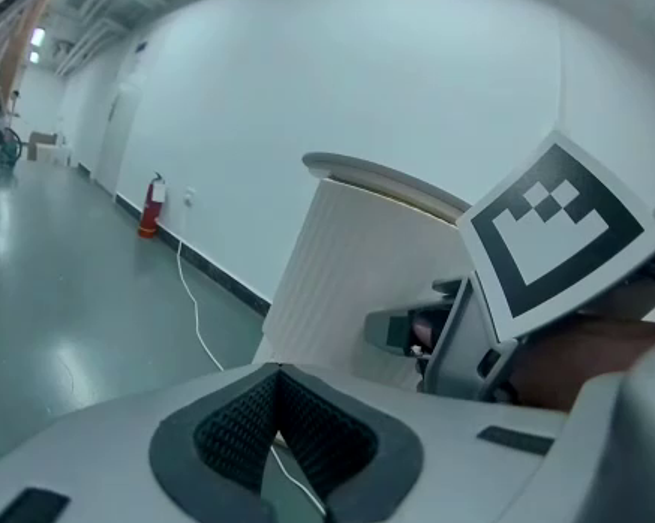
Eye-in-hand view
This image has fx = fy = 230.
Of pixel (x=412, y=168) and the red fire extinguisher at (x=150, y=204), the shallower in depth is pixel (x=412, y=168).
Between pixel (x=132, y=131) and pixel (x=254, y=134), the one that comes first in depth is pixel (x=254, y=134).
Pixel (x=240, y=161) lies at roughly one hundred twelve centimetres from the camera.
